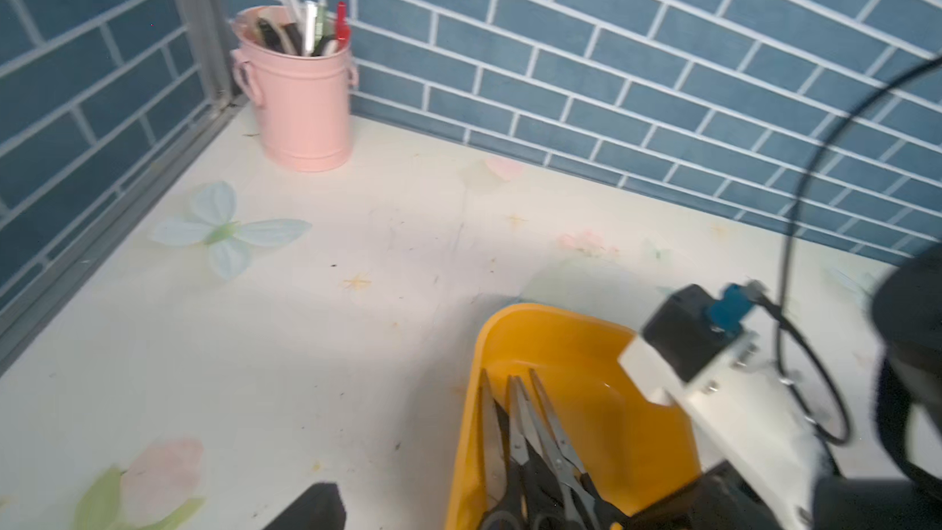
**Question:** How far does the hand need to go straight ahead to be even with the pink pen cup?
**Answer:** around 0.329 m

**Question:** What's the left-right and up-down distance between where the gripper is pointing and the pink pen cup?
**Answer:** left by 0.207 m and up by 0.067 m

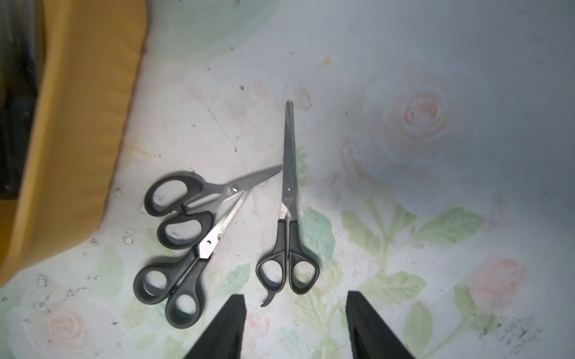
**Question:** How far does the hand need to go straight ahead to be even with the long scissors at <204, 196>?
**Answer:** around 0.095 m

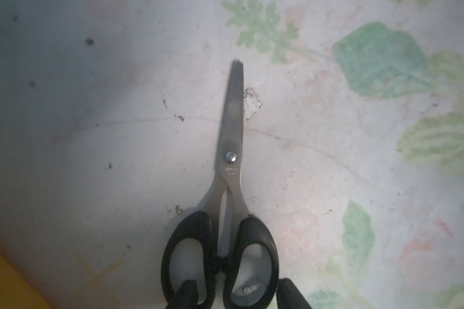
**Question:** How far does the hand need to go straight ahead to be even with the longer scissors?
**Answer:** around 0.009 m

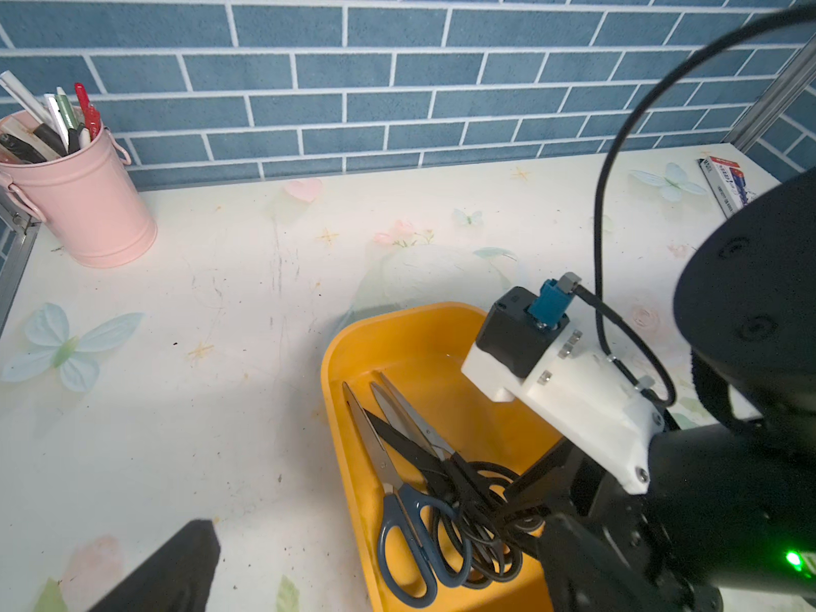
**Question:** How far does the hand need to go straight ahead to be even with the shorter scissors at <406, 502>?
**Answer:** around 0.113 m

